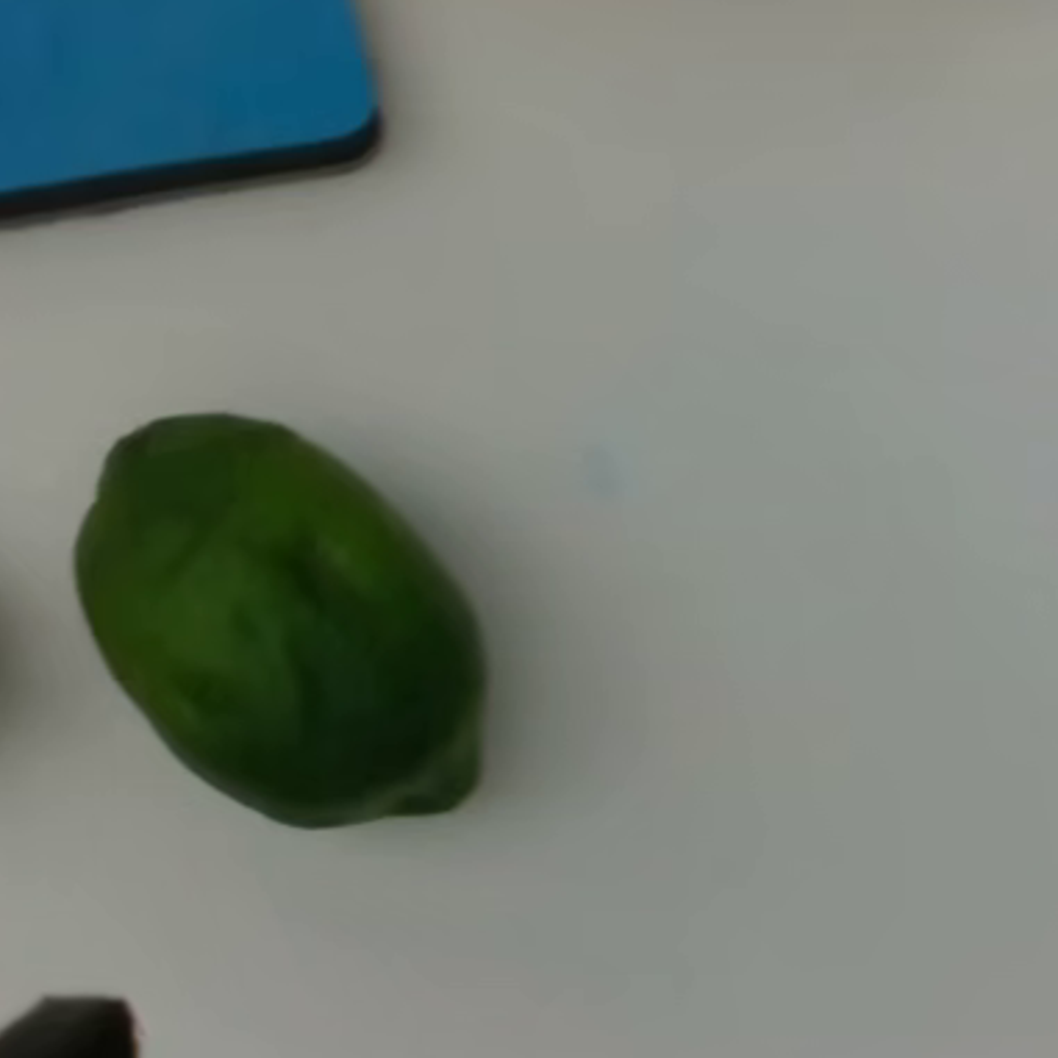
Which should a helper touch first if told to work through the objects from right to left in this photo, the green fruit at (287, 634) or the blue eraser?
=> The green fruit
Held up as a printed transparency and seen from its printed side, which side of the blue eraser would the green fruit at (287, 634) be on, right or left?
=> Right
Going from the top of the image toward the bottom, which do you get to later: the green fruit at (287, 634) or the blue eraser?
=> The green fruit
